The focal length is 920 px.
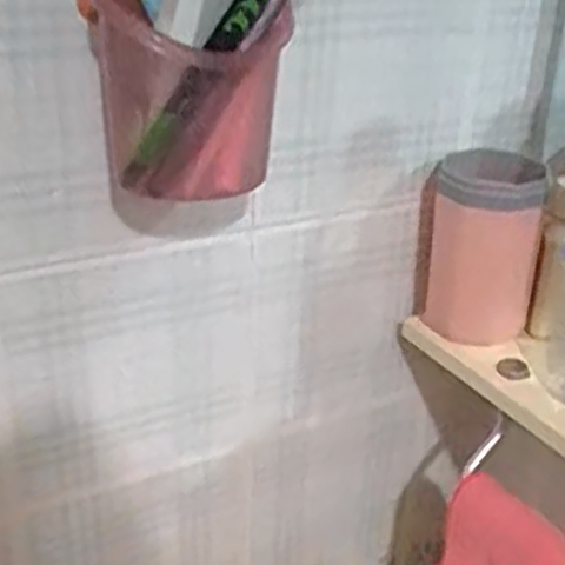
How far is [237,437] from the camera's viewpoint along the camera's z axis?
1.941 ft

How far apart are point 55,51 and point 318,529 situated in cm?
39.7

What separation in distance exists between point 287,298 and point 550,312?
163 millimetres

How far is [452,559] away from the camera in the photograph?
1.822 ft

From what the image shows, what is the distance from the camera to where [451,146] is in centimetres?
57.0

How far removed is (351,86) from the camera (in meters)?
0.52

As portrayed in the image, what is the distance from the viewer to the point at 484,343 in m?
0.57

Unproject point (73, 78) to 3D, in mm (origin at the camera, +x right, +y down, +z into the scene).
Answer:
(-94, -92, 438)

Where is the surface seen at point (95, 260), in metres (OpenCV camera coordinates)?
(-0.097, -0.011, 0.493)

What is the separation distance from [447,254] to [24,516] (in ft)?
0.95

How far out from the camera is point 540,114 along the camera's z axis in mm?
587

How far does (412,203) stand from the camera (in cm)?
57.6

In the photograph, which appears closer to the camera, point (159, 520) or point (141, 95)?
point (141, 95)

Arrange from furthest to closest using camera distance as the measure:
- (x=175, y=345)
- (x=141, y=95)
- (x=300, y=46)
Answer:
(x=175, y=345) → (x=300, y=46) → (x=141, y=95)

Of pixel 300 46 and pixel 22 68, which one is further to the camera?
pixel 300 46

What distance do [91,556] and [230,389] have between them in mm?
138

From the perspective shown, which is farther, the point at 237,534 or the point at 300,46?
the point at 237,534

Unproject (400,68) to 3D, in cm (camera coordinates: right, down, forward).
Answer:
(6.7, -12.0, 53.1)

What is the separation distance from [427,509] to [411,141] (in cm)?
31.4

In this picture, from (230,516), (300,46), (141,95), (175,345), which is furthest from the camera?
(230,516)

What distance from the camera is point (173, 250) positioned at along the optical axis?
51.1 centimetres

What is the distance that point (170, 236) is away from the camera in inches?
19.84

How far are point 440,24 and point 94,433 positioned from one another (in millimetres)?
306
